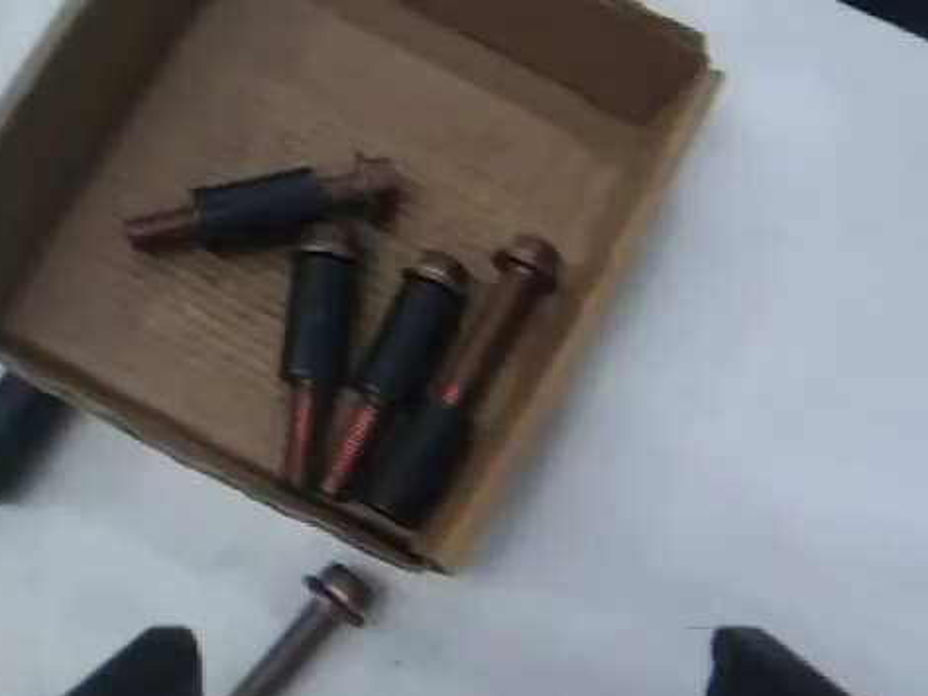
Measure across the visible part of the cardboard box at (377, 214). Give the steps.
Real size ≈ 15.3 cm
Endpoints: (45, 39), (592, 328)
Size in pixels = √((592 − 45)² + (328 − 39)²) = 619 px
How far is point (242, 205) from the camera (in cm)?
26.2
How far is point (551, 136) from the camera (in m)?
0.288
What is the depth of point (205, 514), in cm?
26.5
